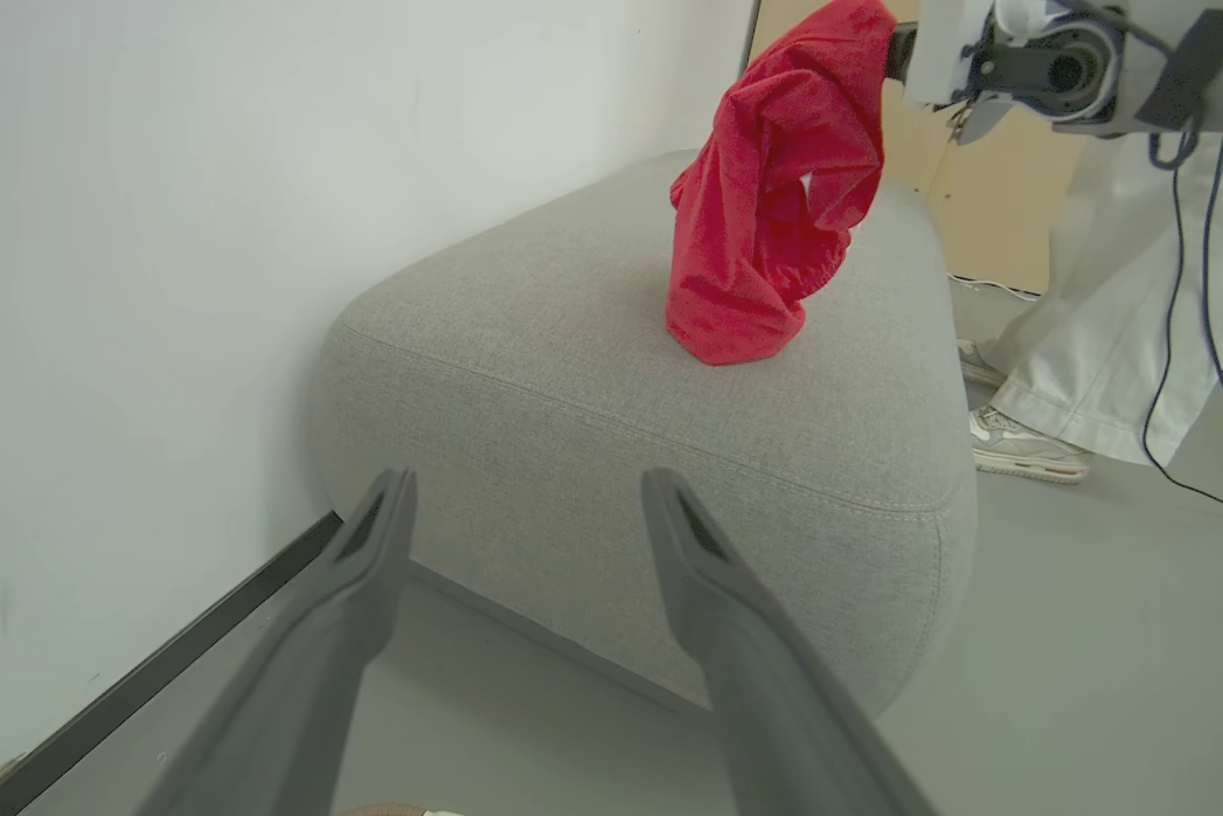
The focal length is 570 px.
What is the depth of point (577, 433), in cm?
40.0
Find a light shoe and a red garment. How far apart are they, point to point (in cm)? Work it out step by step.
Light shoe: pixel (1030, 444), depth ~ 86.8 cm
Red garment: pixel (773, 222), depth ~ 37.6 cm
Difference across the image ~ 64.3 cm
Depth difference = 86.8 - 37.6 = 49.2 cm
Total distance = sqrt(difference across the image**2 + depth difference**2) = sqrt(64.3**2 + 49.2**2) = 81.0 cm
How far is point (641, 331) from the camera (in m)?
0.44
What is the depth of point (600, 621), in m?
0.44
